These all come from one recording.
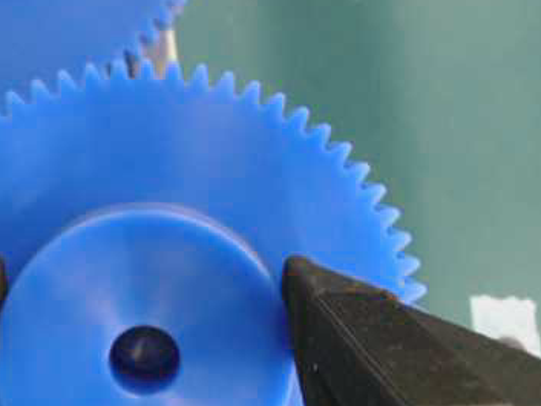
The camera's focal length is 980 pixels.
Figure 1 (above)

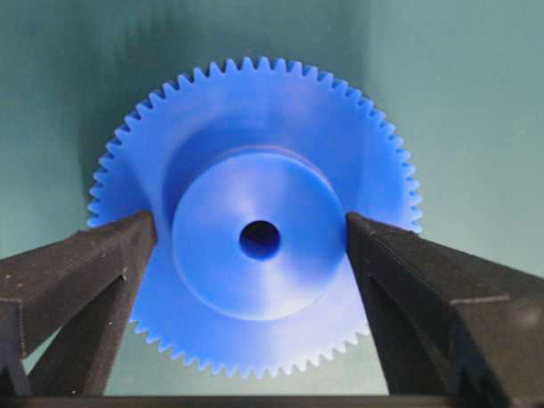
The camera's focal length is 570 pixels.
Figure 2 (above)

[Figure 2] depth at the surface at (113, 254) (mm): 132
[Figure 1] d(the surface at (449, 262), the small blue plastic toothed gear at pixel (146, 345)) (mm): 89
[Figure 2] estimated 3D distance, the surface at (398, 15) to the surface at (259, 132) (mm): 51
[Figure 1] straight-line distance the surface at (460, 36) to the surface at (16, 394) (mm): 124
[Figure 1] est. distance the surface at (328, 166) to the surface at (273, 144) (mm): 9
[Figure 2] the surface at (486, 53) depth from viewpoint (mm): 160
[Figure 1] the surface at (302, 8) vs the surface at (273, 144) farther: surface at (302, 8)
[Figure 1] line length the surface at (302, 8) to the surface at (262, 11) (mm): 9
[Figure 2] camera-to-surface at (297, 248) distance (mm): 147
